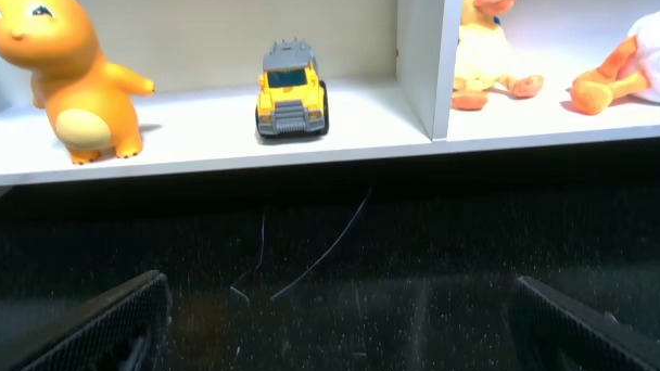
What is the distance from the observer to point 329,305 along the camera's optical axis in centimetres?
28.0

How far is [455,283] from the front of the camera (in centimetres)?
29.0

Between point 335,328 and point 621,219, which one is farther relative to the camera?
point 621,219

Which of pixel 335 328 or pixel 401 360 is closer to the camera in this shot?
pixel 401 360

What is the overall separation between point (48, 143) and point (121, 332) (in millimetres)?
377

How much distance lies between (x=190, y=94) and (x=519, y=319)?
448 millimetres

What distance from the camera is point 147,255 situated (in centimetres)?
34.1

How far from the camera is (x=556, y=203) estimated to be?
36.9 cm

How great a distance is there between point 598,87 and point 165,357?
41.8 cm

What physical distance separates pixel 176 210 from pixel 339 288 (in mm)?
221

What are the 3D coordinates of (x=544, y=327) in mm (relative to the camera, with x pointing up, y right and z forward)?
(-31, 47, 78)

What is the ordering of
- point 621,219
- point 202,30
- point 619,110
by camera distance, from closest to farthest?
1. point 619,110
2. point 621,219
3. point 202,30

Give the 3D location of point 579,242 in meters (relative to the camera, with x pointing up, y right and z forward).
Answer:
(-0.051, 0.224, 0.321)

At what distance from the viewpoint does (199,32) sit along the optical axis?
0.42 meters

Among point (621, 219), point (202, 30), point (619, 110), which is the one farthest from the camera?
point (202, 30)

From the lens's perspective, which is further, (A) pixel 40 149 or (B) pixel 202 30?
(B) pixel 202 30

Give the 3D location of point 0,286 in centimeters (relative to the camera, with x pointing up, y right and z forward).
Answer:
(-9.6, -31.0, 31.6)

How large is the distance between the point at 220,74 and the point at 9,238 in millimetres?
307

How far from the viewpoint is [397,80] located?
426 mm

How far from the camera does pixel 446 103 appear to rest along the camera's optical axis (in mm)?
287

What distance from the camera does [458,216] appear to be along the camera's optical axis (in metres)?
0.36

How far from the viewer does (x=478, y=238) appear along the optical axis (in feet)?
1.09

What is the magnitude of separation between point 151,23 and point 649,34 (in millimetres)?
496
